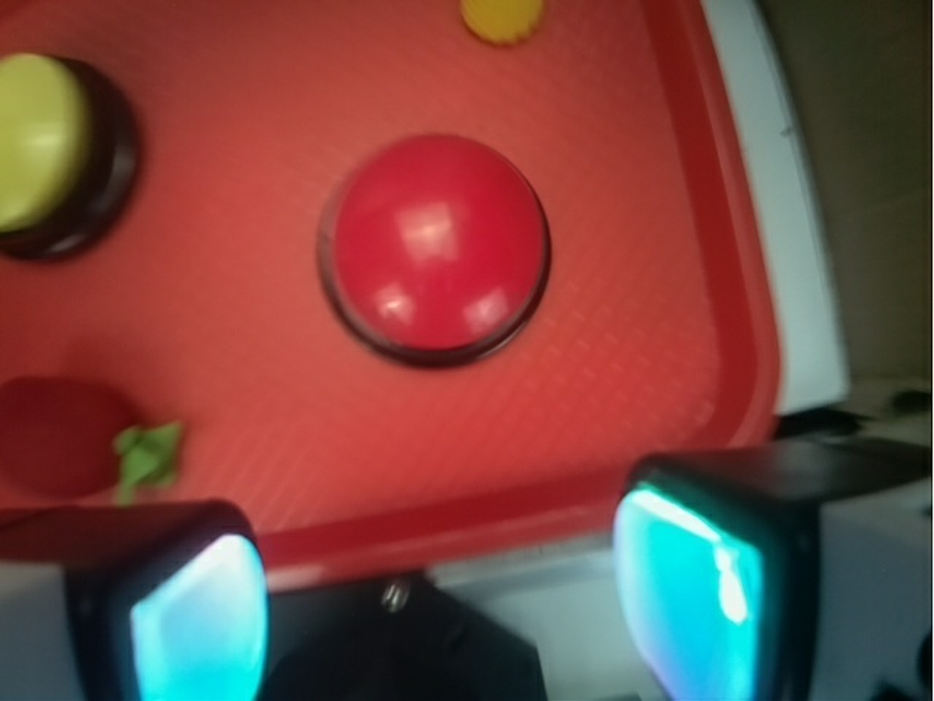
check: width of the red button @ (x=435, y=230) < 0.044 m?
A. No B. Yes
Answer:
A
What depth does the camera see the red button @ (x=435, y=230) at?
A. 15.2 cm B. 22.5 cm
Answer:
A
